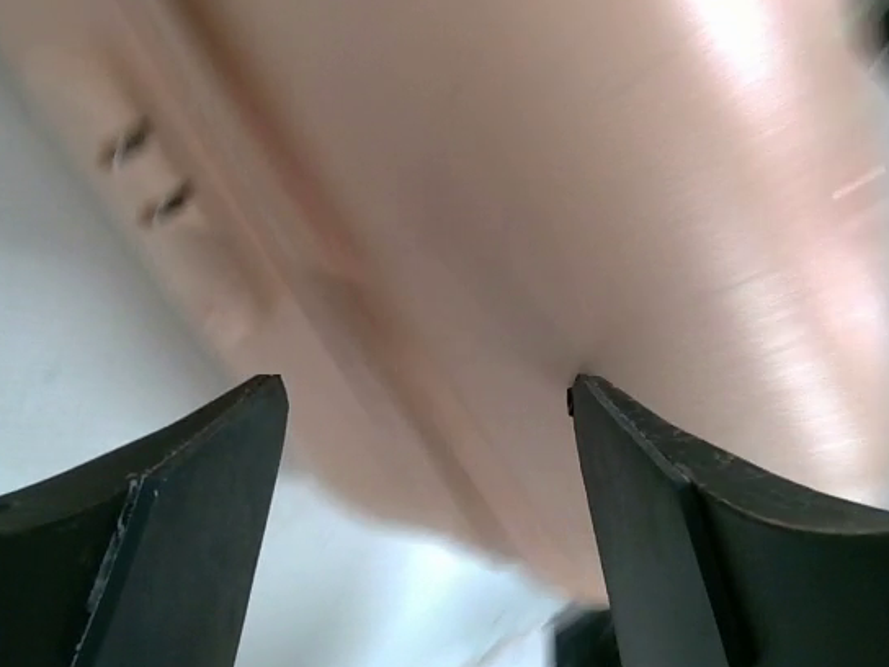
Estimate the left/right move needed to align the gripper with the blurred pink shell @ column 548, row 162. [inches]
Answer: 1.0 in right
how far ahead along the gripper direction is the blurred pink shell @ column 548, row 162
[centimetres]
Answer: 1.8 cm
